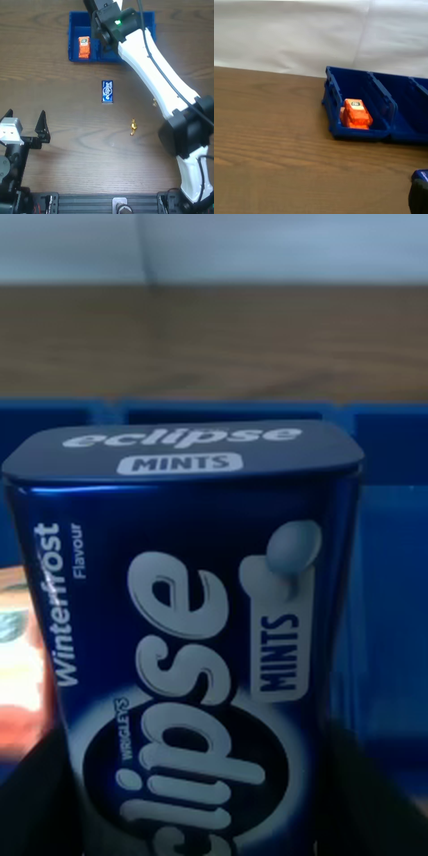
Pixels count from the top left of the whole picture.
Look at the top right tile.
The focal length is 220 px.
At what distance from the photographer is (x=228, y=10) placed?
483 mm

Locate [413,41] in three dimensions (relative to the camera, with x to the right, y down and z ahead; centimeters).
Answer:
(24.0, -17.0, 59.2)

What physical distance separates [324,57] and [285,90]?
0.145m

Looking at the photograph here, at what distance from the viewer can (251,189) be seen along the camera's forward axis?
0.890ft

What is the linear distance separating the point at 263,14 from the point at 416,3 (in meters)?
0.364

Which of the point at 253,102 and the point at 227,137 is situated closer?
the point at 227,137

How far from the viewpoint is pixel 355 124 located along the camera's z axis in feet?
1.282

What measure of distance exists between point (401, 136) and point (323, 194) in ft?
0.616

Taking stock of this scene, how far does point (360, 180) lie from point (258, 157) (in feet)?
0.510

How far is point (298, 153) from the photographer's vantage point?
34.4 cm

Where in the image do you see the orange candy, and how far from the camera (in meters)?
(354, 113), 0.392 meters

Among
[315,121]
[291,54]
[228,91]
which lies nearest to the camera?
[315,121]

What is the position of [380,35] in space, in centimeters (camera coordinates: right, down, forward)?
(15.0, -18.2, 56.9)

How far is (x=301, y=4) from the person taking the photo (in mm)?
501

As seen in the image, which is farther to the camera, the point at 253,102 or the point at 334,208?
the point at 253,102

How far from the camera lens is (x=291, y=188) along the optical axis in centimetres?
28.7

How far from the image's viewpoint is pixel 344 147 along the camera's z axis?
38.1 centimetres

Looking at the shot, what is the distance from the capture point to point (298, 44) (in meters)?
0.549
